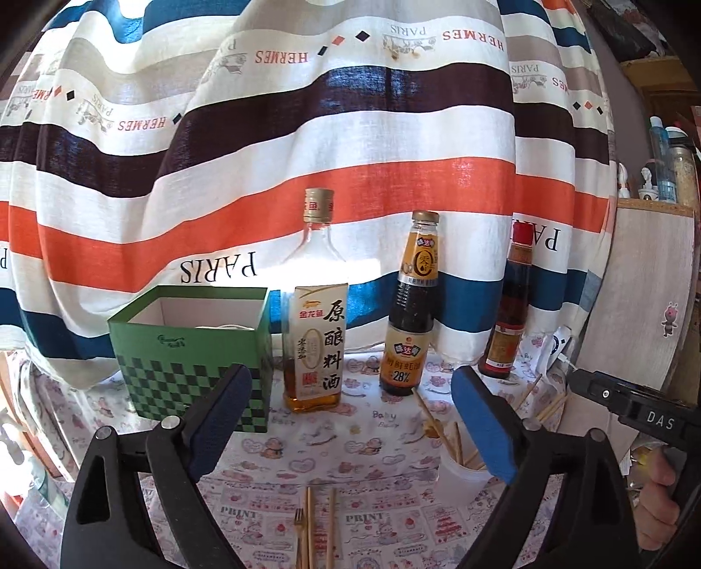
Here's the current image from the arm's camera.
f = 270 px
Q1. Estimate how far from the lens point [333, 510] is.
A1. ~0.284 metres

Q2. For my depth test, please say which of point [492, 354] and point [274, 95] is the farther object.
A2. point [492, 354]

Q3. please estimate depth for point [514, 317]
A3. ~0.361 metres

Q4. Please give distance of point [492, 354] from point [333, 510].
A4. ~0.341 metres

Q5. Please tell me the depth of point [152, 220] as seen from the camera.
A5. ~0.233 metres

